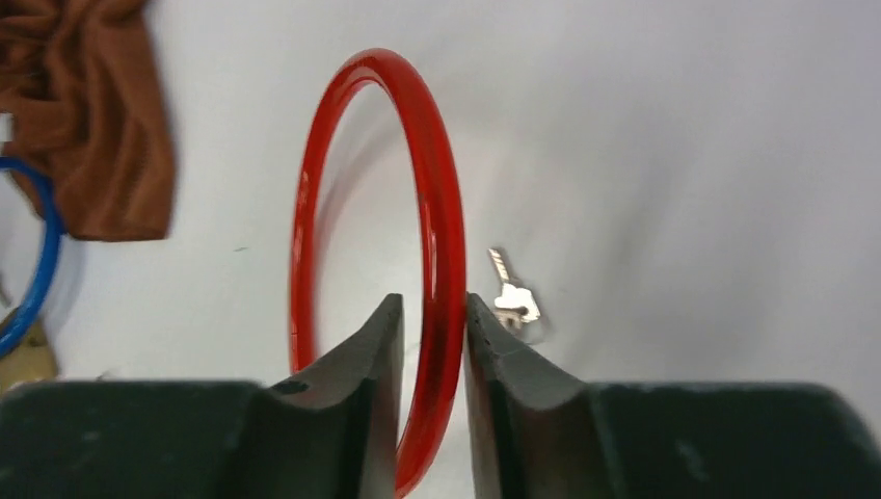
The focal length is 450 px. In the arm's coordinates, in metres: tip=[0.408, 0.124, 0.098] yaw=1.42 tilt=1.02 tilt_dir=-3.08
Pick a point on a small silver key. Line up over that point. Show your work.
Small silver key: at (514, 297)
Spot straight below the gripper: (493, 298)
Gap right in the image ~ 0.012 m
Gap up in the image ~ 0.001 m
Image right, in the arm's axes = (cos(yaw), sin(yaw)) = (cos(1.42), sin(1.42)) = (0.150, 0.989)
Image up, in the arm's axes = (-sin(yaw), cos(yaw)) = (-0.989, 0.150)
Move = gap right * image right + gap up * image up = 0.012 * (0.150, 0.989) + 0.001 * (-0.989, 0.150) = (0.001, 0.012) m
Target = tip + move = (0.408, 0.124) + (0.001, 0.012) = (0.409, 0.136) m
Length of the move = sqrt(0.001**2 + 0.012**2) = 0.012 m
Lined up before moving (within 0.02 m)? 0.012 < 0.02, so yes
